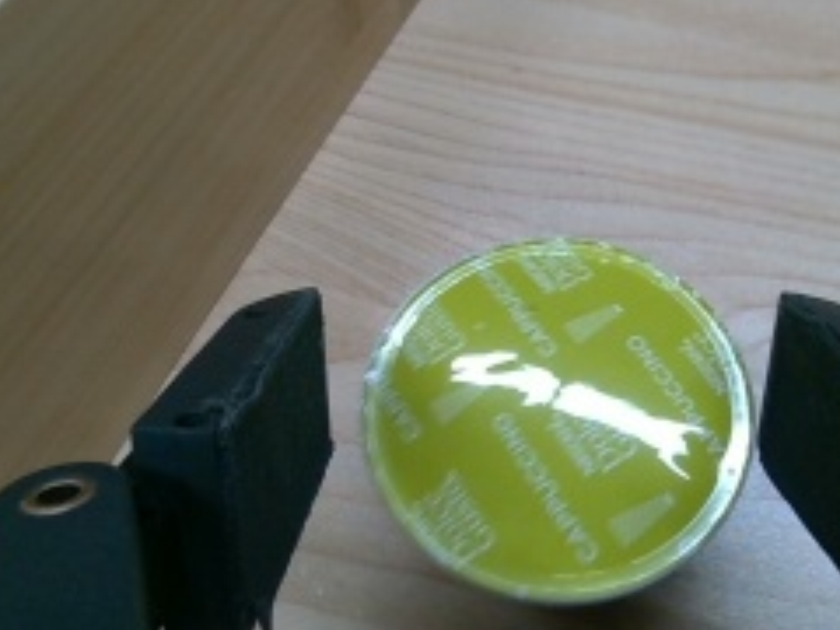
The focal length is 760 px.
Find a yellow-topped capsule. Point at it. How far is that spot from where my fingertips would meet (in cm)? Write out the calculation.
Where the fingertips would meet: pixel (544, 380), depth ~ 11.2 cm
Yellow-topped capsule: pixel (558, 418), depth ~ 10.3 cm
Ahead = object depth - fingertip depth = 10.3 - 11.2 = -0.9 cm
Right of the fingertips ~ 0.1 cm
Down from the fingertips ~ 0.4 cm
Straight-line distance = sqrt(ahead**2 + right**2 + down**2) = sqrt((-0.9)**2 + 0.1**2 + 0.4**2) = 1.0 cm
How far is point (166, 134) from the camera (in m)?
0.127
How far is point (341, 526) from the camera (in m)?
0.134
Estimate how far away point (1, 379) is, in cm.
11.2
